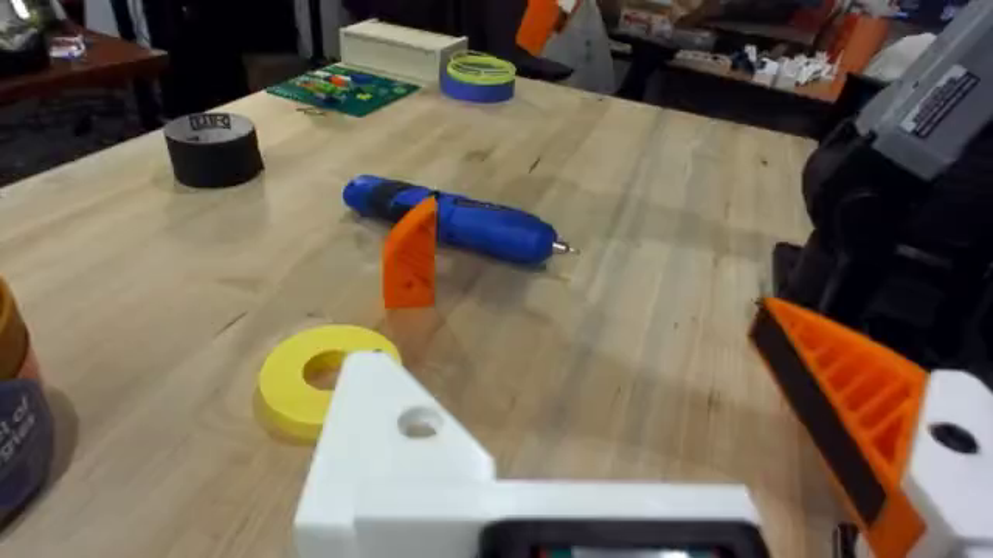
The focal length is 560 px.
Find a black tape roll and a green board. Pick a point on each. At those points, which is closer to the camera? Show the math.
Black tape roll: at (211, 140), depth ~ 55.1 cm
Green board: at (357, 99), depth ~ 80.1 cm
Depths: 55.1 < 80.1
Closer: black tape roll
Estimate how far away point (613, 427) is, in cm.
36.6
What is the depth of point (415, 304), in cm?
44.3
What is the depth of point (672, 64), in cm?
172.9
